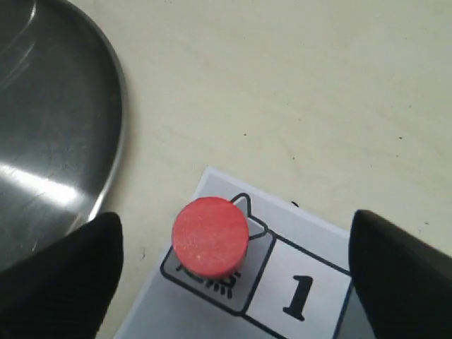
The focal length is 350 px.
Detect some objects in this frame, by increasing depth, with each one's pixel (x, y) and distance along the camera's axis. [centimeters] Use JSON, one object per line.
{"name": "red round disc", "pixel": [210, 235], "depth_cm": 15.2}
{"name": "white printed paper sheet", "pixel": [293, 281], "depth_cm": 19.5}
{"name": "metal bowl", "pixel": [63, 101], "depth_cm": 23.9}

